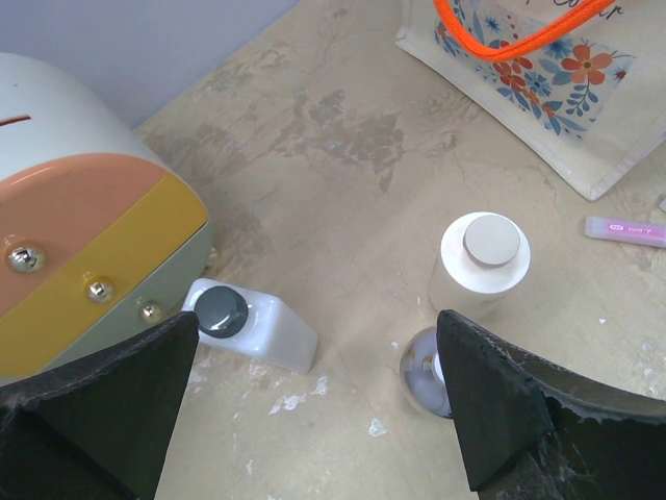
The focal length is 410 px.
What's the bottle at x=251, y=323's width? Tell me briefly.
The span of the bottle at x=251, y=323 from edge to edge is 4 cm.

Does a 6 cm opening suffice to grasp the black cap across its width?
Yes

